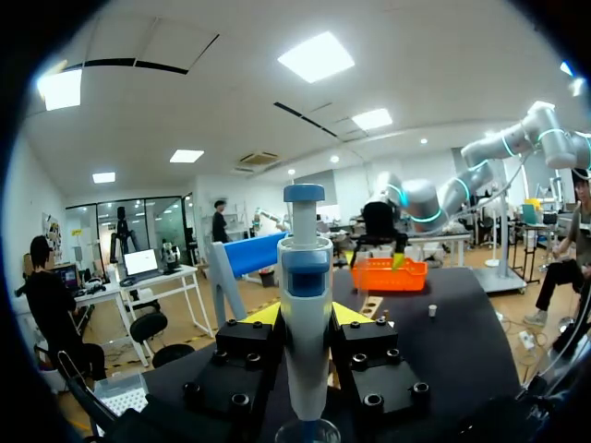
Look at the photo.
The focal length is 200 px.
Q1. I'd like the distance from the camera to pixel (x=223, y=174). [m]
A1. 4.883m

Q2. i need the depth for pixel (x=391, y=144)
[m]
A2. 3.911m

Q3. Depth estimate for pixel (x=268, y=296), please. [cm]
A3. 276.0cm

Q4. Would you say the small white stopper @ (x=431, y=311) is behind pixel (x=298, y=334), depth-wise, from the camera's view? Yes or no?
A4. yes

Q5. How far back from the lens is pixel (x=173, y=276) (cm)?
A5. 140.9cm

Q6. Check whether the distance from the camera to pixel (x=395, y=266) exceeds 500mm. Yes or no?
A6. no

